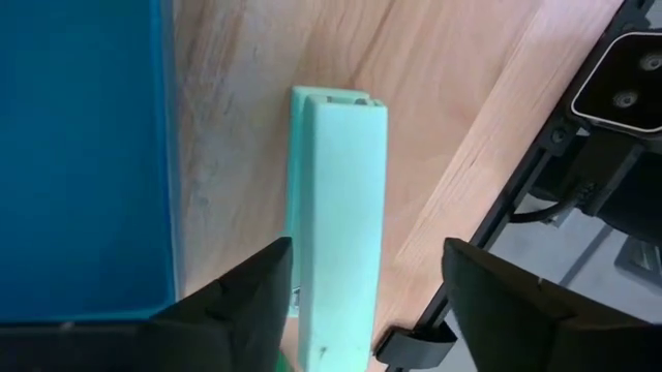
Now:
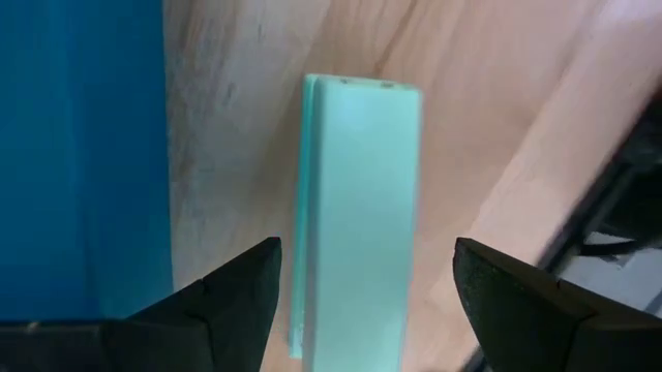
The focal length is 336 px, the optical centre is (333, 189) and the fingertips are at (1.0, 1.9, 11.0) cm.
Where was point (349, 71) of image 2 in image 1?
[328, 83]
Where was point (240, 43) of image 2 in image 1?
[238, 63]
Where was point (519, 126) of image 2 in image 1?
[463, 124]
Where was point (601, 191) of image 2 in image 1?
[522, 173]
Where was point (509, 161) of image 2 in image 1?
[455, 152]
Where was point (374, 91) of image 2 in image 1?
[353, 108]
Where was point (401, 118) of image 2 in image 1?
[374, 130]
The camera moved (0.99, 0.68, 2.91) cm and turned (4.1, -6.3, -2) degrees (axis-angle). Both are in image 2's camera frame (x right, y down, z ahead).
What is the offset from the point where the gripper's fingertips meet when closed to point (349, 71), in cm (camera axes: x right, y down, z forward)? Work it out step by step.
In image 1: (328, 83)
Lens distortion: small
With the camera's turn undone = (328, 83) rotated by (-4.1, 6.3, 2) degrees = (368, 109)
Shift in y = 109 - 71 = 38 px
Pixels from centre = 109 - 189 = -80 px
Depth = (focal length * move down - pixels from centre * move ahead) / shift = (336 * 0.68 - (-80) * 2.91) / 38 = (228.48 - (-232.8)) / 38 = 461.28 / 38 = 12.1 cm
Right of the camera = (x - centre x) * depth / focal length = (349 - 333) * 12.1 / 336 = 0.6 cm
Down from the camera = (y - centre y) * depth / focal length = (71 - 189) * 12.1 / 336 = -4.2 cm
Offset = (right, down, depth) - fingertips = (0.6, -4.2, 12.1) - (1.0, 1.9, 11.0) = (-0.4, -6.1, 1.1) cm
Between the fingers? no
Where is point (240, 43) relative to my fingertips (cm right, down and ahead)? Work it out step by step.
In image 1: (238, 63)
Lens distortion: small
With the camera's turn undone = (238, 63) rotated by (-4.1, 6.3, 2) degrees = (282, 90)
Shift in y = 90 - 43 = 47 px
Pixels from centre = 90 - 189 = -99 px
Depth = (focal length * move down - pixels from centre * move ahead) / shift = (336 * 0.68 - (-99) * 2.91) / 47 = (228.48 - (-288.09)) / 47 = 516.57 / 47 = 11.0 cm
Right of the camera = (x - centre x) * depth / focal length = (240 - 333) * 11.0 / 336 = -3.0 cm
Down from the camera = (y - centre y) * depth / focal length = (43 - 189) * 11.0 / 336 = -4.8 cm
Offset = (right, down, depth) - fingertips = (-3.0, -4.8, 11.0) - (1.0, 1.9, 11.0) = (-4.0, -6.7, 0.0) cm
Between the fingers? no
